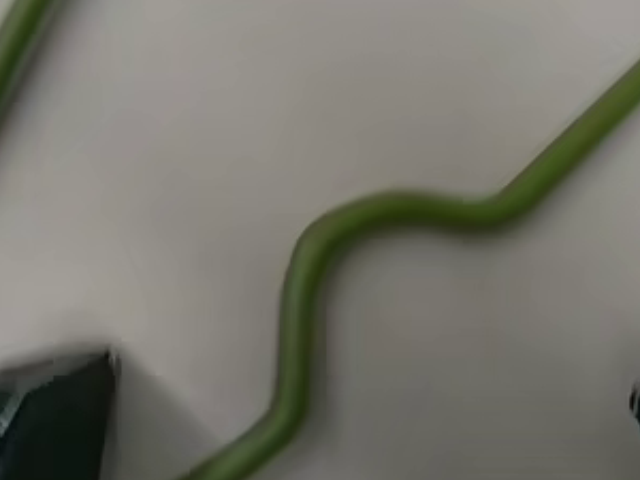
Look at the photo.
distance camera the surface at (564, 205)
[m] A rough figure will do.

0.12 meters.

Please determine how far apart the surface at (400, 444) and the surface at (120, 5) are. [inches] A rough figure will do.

3 inches.

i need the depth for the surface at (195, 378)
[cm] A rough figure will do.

10 centimeters.

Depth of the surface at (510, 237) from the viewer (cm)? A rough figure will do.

11 centimeters.

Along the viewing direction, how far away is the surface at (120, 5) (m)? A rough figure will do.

0.11 meters.

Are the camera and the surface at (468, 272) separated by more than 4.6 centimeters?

Yes.

